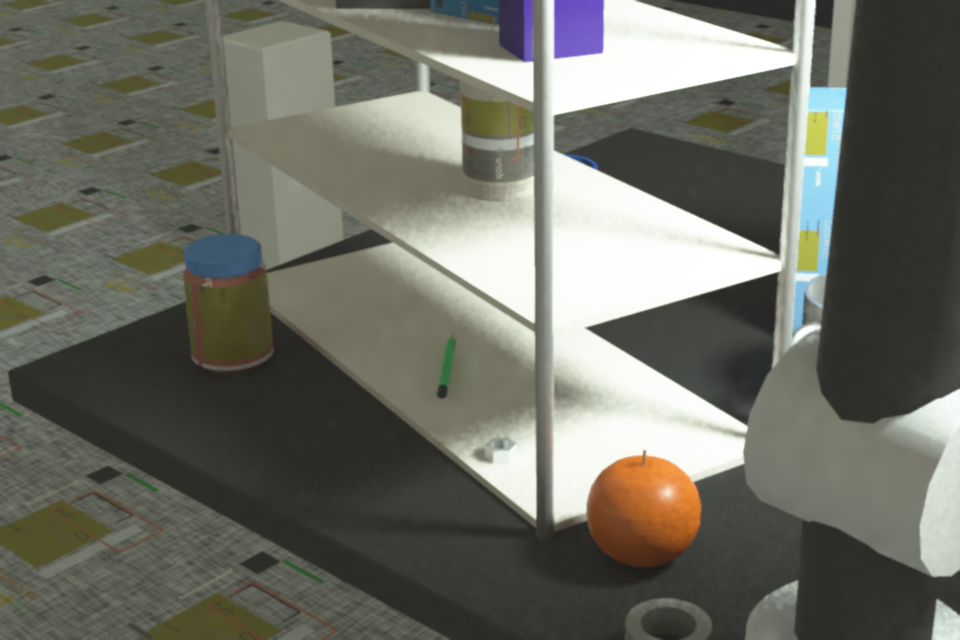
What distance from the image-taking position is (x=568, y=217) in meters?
1.12

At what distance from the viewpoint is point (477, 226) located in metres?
1.11

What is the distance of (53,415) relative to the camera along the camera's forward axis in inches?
48.01

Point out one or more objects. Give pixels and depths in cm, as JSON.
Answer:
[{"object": "jar", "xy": [227, 303], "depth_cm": 120.2}]

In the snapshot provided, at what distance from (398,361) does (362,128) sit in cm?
21.8

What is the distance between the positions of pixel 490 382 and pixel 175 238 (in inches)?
80.96

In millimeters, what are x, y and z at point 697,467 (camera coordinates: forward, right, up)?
(1072, 150, -102)

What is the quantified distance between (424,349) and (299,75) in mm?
1438

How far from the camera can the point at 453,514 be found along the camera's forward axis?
1.03 meters

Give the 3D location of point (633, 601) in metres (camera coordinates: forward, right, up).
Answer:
(0.941, 0.093, -0.170)

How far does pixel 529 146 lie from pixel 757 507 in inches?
12.29

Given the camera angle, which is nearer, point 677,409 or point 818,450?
point 818,450

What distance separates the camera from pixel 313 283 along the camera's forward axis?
4.523ft

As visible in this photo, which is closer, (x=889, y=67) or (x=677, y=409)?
(x=889, y=67)

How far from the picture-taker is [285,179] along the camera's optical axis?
8.658ft

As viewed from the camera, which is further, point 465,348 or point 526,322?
point 465,348

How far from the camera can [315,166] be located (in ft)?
4.05

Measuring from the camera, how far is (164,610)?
1974mm
